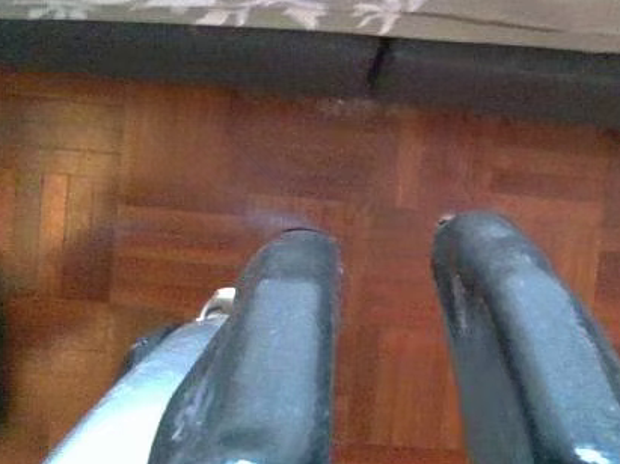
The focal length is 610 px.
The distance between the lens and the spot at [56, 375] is 72.7 centimetres.
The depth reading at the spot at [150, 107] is 67.8 centimetres.
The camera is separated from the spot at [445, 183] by 66.9 centimetres.
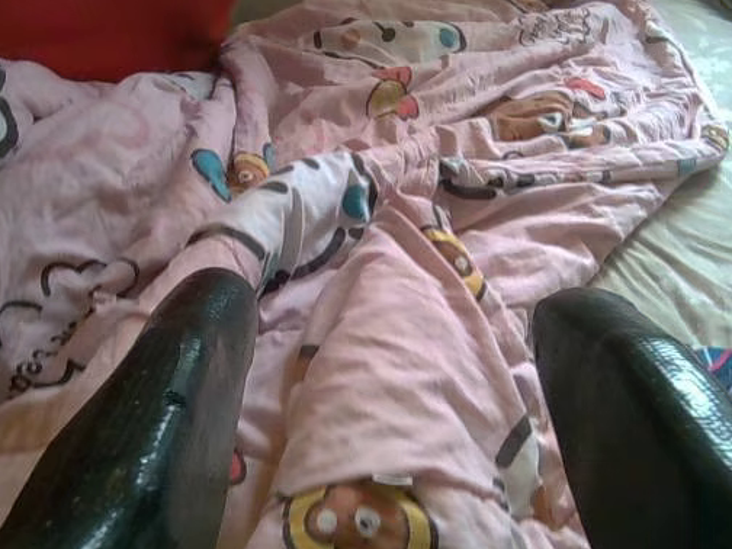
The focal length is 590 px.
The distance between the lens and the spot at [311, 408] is 33.1 centimetres.
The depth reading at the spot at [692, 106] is 78.6 centimetres.
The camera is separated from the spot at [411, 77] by 72.0 centimetres.
